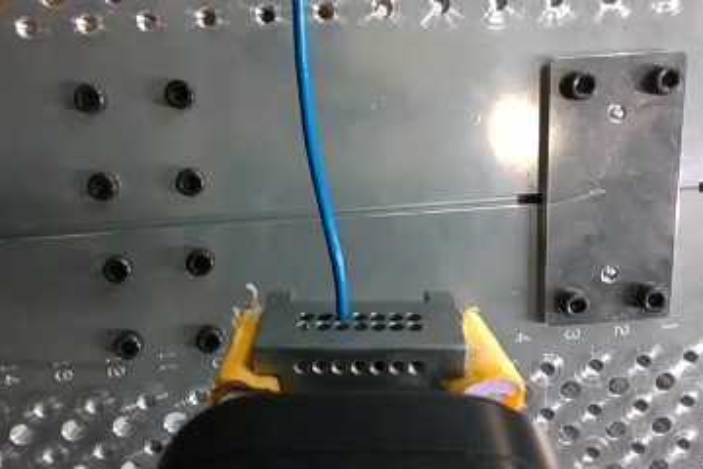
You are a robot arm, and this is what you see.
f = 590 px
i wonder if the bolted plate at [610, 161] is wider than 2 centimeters yes
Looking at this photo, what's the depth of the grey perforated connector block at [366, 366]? approximately 10.4 centimeters
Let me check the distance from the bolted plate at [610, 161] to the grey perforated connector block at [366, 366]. approximately 15.5 centimeters
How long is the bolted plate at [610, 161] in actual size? approximately 9.8 centimeters
